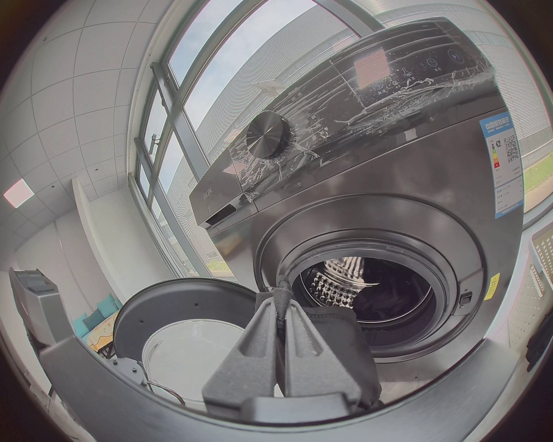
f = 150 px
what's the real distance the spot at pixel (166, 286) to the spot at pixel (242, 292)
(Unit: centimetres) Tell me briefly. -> Straight line: 16.0 centimeters.
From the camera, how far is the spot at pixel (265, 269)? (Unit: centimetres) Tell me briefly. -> Roughly 30.7 centimeters.
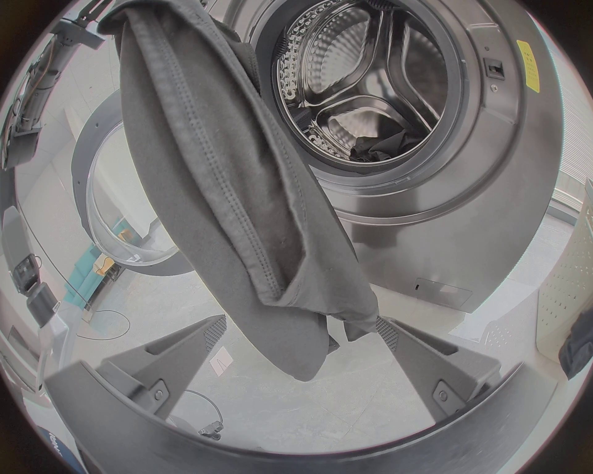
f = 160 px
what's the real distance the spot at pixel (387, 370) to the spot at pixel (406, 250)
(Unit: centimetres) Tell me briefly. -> Straight line: 26.2 centimeters.
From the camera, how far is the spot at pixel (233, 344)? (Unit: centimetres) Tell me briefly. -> Roughly 42.9 centimeters.
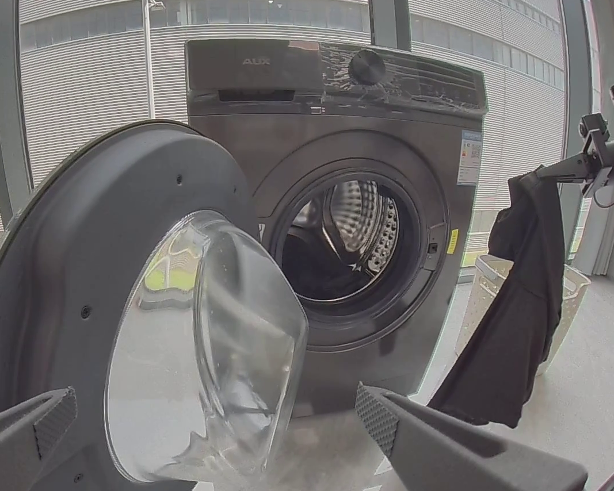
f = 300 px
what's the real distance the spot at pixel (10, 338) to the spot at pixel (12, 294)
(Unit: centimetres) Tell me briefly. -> Straight line: 2.4 centimeters.
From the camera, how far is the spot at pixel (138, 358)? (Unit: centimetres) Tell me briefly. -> Roughly 17.4 centimeters.
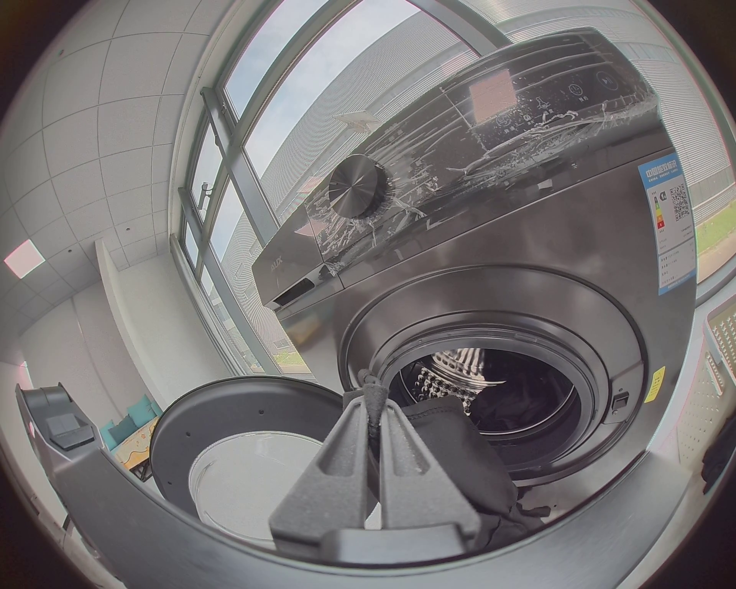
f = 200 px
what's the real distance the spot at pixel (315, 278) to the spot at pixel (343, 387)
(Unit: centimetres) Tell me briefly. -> Straight line: 21.5 centimeters.
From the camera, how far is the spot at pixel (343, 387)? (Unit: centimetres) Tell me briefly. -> Roughly 34.5 centimeters.
